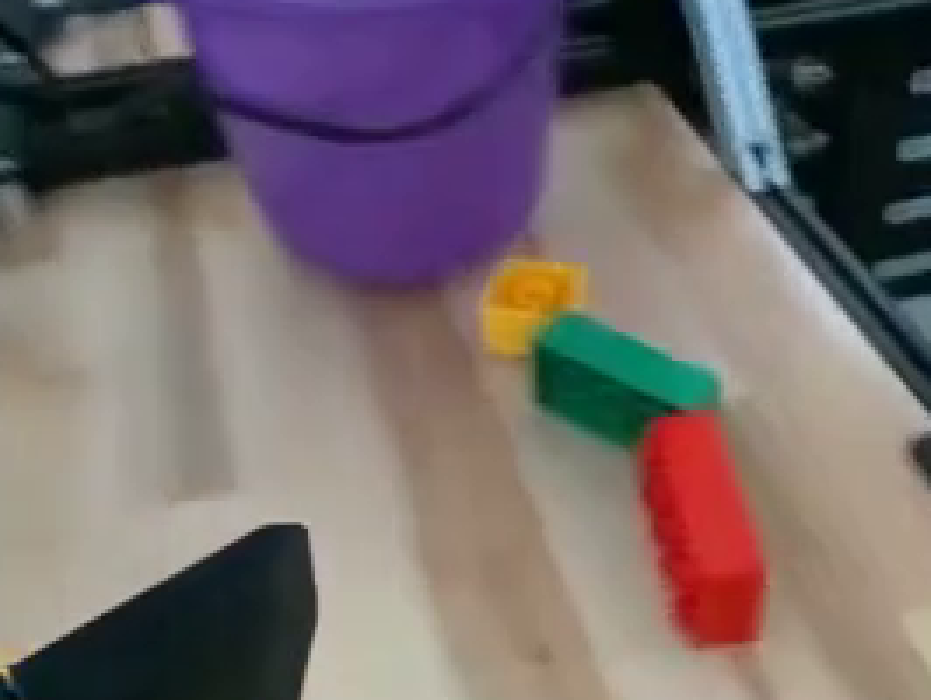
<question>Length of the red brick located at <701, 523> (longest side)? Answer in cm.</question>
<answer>7.0 cm</answer>
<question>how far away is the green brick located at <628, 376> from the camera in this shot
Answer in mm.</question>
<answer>364 mm</answer>
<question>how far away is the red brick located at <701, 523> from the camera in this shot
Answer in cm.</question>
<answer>31.7 cm</answer>
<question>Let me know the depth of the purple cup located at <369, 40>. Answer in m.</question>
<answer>0.346 m</answer>
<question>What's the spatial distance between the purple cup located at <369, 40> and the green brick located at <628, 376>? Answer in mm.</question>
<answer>131 mm</answer>
